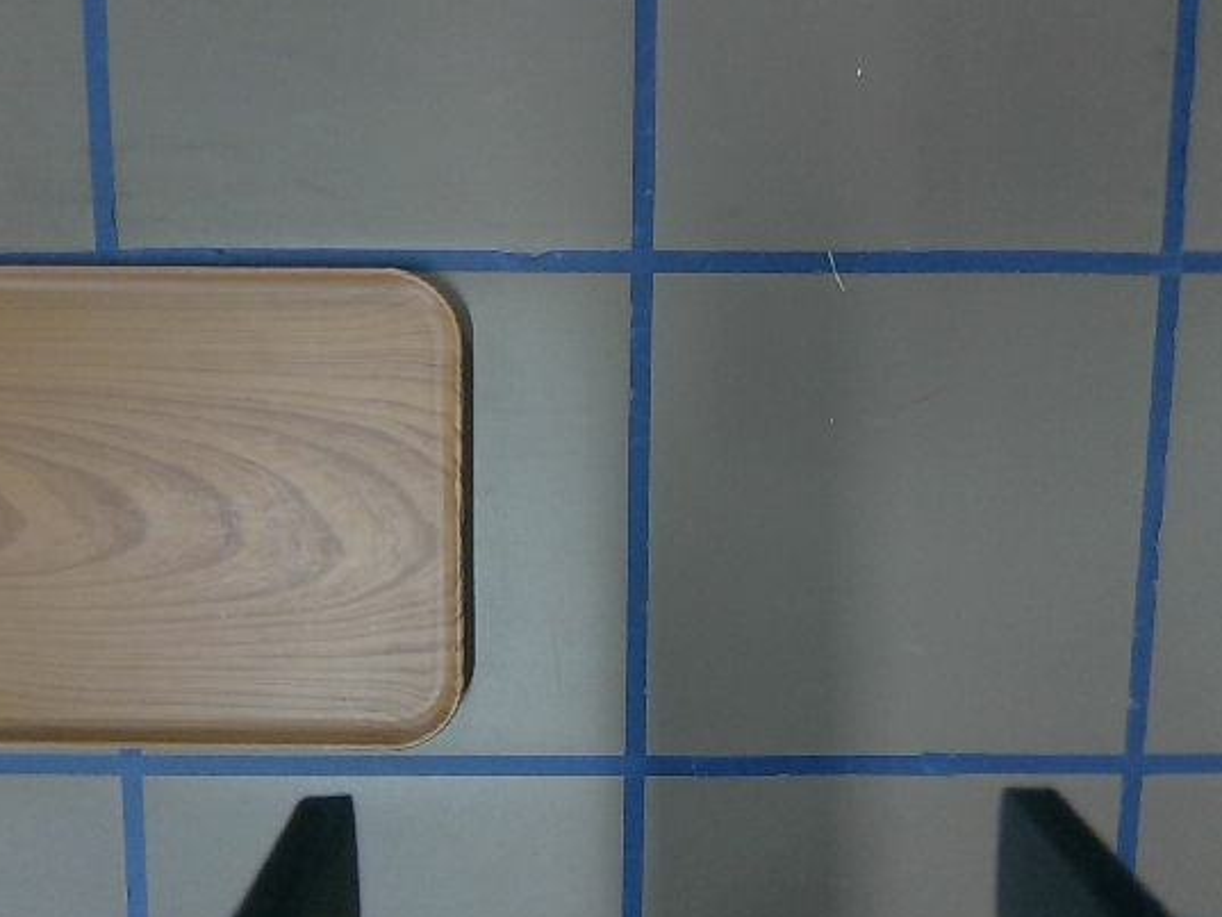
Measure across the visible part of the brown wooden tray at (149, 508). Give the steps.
Real size: about 22.5 cm
Edge pixels: (162, 269), (162, 745)
Apparent size = 745 - 269 = 476 px
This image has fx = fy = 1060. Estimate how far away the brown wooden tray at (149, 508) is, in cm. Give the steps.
Distance from the camera = focal length * real size / apparent size = 1060 * 22.5 / 476 = 50.1 cm
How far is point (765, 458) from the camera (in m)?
0.493
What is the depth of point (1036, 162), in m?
0.478
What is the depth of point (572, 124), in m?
0.475
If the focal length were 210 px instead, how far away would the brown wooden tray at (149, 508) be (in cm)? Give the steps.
Distance from the camera = focal length * real size / apparent size = 210 * 22.5 / 476 = 9.9 cm
